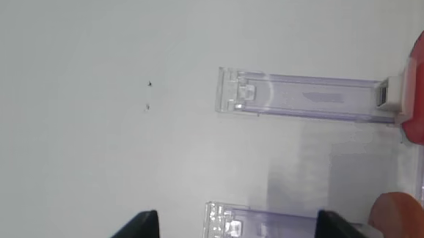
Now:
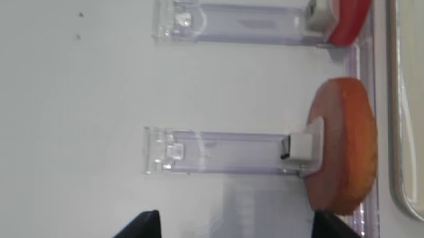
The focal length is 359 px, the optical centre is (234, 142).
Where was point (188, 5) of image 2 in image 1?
[253, 77]
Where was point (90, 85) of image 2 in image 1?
[157, 158]
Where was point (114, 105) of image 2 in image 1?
[178, 179]
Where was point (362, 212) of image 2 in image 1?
out of view
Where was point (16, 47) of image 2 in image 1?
[93, 118]
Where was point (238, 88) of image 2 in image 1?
[298, 166]
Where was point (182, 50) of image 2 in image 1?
[244, 125]
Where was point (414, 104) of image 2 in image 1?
out of view
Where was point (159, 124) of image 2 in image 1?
[219, 199]
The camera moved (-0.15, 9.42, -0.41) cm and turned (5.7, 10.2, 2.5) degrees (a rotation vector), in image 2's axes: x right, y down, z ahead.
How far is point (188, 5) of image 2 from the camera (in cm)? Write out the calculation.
Same point in image 1: (253, 77)
Lens distortion: small
With the camera's turn undone = (253, 77) rotated by (-5.7, -10.2, -2.5) degrees = (187, 114)
Parallax in y = 114 - 5 = 109 px
Pixels from centre = 114 - 142 = -28 px
Depth = (focal length * move down - pixels from centre * move ahead) / parallax = (359 * 9.42 - (-28) * (-0.41)) / 109 = (3381.78 - 11.48) / 109 = 3370.3 / 109 = 30.9 cm
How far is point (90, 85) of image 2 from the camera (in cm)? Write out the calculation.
Same point in image 1: (157, 158)
Lens distortion: small
With the camera's turn undone = (157, 158) rotated by (-5.7, -10.2, -2.5) degrees = (87, 201)
Parallax in y = 201 - 85 = 116 px
Pixels from centre = 201 - 142 = 59 px
Depth = (focal length * move down - pixels from centre * move ahead) / parallax = (359 * 9.42 - 59 * (-0.41)) / 116 = (3381.78 - (-24.19)) / 116 = 3405.97 / 116 = 29.4 cm
